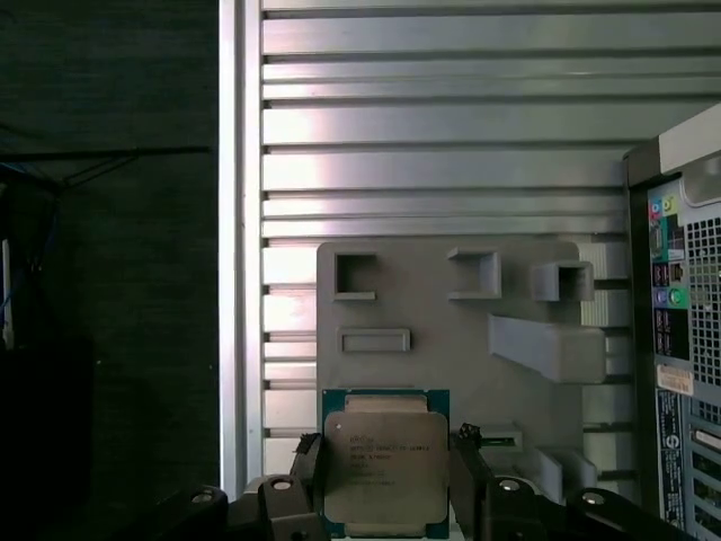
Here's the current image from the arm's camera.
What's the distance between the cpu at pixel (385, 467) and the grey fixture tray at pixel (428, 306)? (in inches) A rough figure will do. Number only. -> 9
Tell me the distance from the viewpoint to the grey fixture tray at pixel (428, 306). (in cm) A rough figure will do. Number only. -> 37
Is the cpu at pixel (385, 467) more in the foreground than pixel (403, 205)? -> yep
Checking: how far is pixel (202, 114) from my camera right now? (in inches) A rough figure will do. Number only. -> 49
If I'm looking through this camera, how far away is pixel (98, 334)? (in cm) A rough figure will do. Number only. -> 123
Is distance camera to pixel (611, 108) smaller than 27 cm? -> nope
